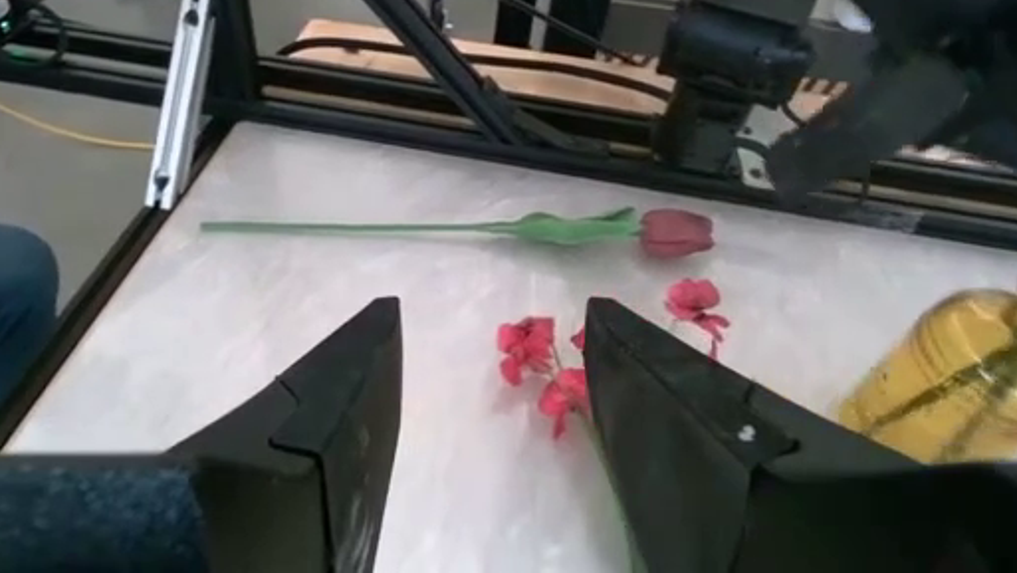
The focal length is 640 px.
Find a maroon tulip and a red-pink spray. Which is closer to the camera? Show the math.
Maroon tulip: pixel (677, 230), depth: about 41.9 cm
Red-pink spray: pixel (542, 363), depth: about 34.9 cm
Depths: 34.9 < 41.9
Closer: red-pink spray
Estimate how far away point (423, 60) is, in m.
0.442
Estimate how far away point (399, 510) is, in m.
0.303
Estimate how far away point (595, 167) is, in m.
0.475
